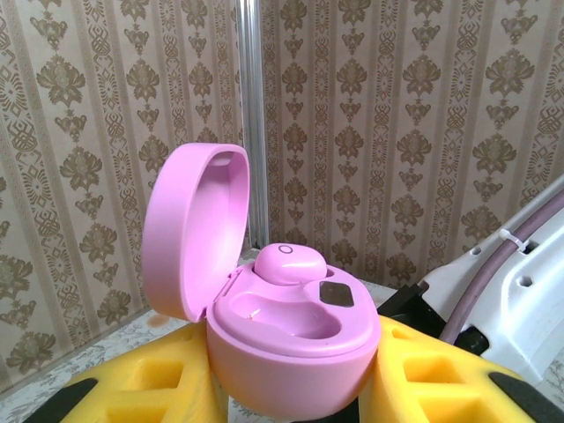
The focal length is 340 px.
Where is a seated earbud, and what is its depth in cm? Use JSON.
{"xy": [283, 263], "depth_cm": 9.3}
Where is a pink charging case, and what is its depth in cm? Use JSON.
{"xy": [294, 323], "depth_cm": 8.0}
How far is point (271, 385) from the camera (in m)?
0.06
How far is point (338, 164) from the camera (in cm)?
79.1
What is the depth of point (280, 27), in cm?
77.2
